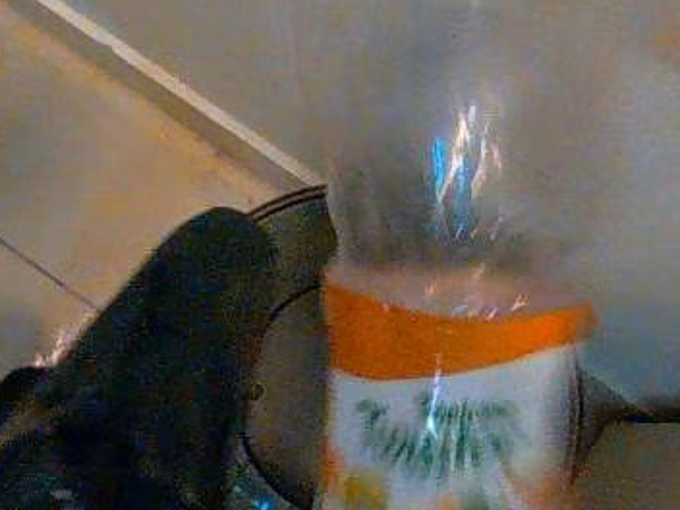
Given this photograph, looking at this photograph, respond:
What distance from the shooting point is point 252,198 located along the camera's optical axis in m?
0.733

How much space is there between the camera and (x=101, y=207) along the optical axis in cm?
73.6

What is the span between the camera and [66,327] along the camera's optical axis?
2.316 ft

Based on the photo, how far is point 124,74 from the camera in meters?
0.717

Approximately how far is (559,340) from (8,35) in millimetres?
766

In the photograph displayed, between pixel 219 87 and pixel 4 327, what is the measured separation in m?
0.289

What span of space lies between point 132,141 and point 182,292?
2.293ft

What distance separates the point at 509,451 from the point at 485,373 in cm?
1.3

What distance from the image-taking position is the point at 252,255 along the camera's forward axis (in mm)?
94

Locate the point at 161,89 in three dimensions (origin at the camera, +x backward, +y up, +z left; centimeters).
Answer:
(-68.6, 14.3, 15.3)

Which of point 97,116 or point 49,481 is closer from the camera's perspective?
point 49,481

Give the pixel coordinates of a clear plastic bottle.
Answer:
(447, 375)

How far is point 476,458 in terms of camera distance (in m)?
0.126

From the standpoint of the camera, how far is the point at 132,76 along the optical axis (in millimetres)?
702

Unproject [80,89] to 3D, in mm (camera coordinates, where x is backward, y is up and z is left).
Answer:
(-758, 157, 243)

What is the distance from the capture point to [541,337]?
5.06 inches
